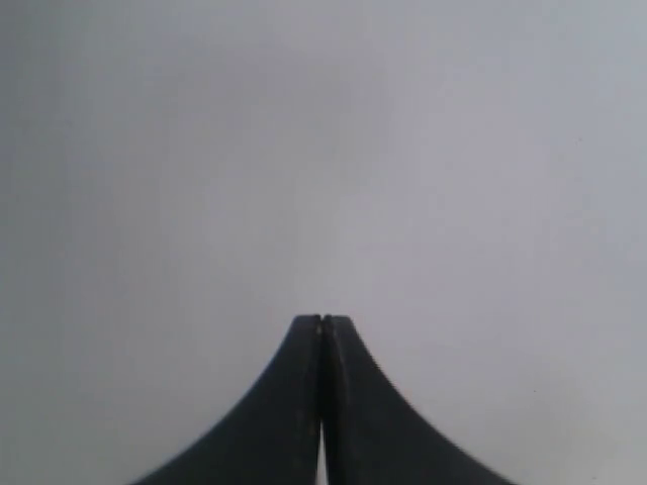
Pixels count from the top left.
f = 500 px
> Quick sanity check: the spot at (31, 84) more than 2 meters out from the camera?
No.
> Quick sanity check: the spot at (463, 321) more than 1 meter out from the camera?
No.
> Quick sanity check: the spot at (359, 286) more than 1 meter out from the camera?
No.
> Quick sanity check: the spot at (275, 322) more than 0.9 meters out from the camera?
No.
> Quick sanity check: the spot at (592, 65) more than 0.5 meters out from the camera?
Yes.
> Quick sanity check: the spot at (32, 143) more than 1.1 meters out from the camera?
No.
